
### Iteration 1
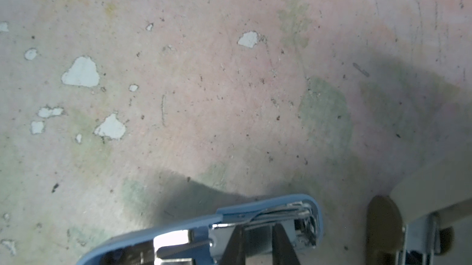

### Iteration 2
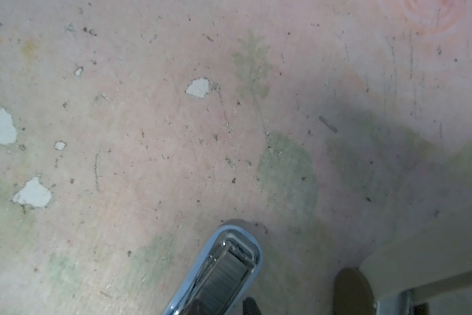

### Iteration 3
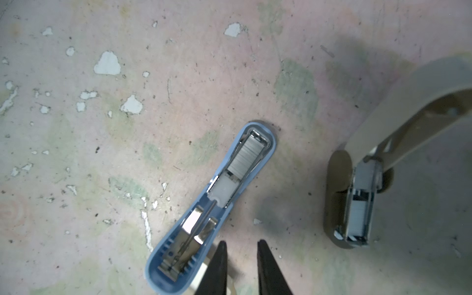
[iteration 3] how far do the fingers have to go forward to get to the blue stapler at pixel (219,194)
3.7 cm
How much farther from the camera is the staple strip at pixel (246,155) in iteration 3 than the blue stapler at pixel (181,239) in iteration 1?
2.6 cm
